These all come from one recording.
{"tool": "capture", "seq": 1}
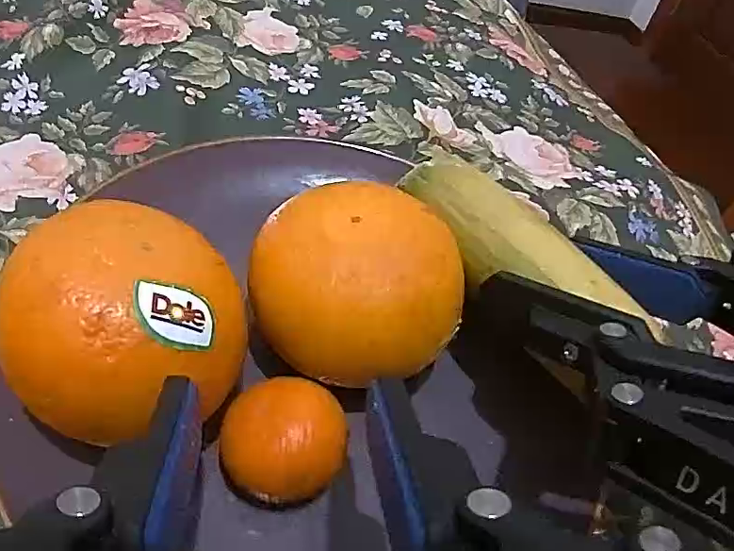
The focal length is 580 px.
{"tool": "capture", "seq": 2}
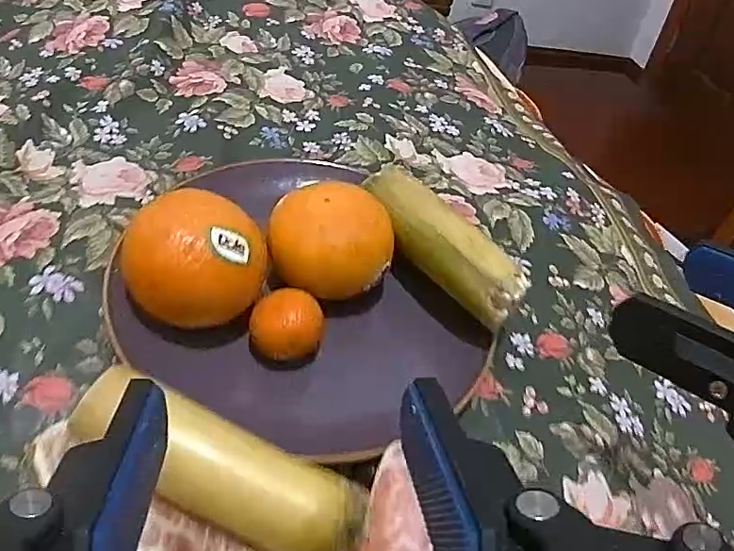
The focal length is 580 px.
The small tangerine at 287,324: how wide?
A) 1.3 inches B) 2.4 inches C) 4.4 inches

A

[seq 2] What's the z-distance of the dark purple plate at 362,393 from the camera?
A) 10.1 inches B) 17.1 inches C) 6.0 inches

A

